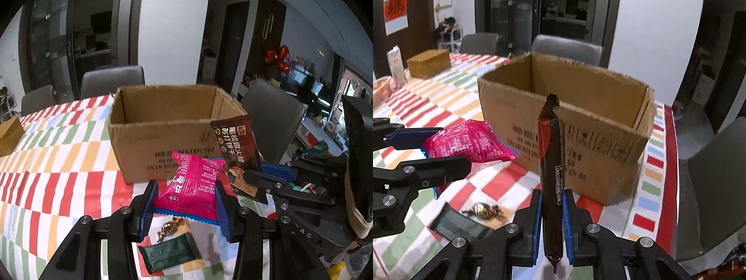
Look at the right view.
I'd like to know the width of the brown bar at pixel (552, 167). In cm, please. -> ~1.5 cm
